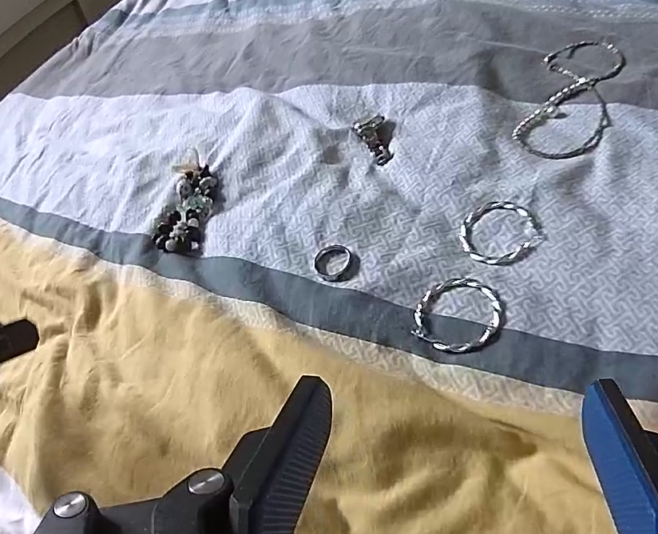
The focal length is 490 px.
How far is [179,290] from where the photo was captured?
28.9 cm

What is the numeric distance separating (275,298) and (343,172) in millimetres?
98

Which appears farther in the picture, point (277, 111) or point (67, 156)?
point (67, 156)

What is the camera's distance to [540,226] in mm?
237

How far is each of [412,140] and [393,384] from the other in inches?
6.73

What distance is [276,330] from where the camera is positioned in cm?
24.5

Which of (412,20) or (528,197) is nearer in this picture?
(528,197)

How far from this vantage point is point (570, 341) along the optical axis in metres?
0.194

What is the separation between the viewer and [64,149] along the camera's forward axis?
1.629 ft

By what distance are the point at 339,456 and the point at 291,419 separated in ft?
0.345

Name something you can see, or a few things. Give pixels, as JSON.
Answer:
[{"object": "twisted silver bracelet", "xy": [438, 302]}, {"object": "small silver ring", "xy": [336, 264]}, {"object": "silver chain necklace", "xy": [570, 99]}]

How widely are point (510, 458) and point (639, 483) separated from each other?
0.377 ft

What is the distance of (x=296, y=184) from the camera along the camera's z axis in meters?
0.312

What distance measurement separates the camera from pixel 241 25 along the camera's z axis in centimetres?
57.4

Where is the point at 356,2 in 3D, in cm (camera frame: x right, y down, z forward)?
(1.7, -29.9, 50.5)

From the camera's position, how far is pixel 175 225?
33.1 cm

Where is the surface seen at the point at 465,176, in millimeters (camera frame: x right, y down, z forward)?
(79, -54, 277)
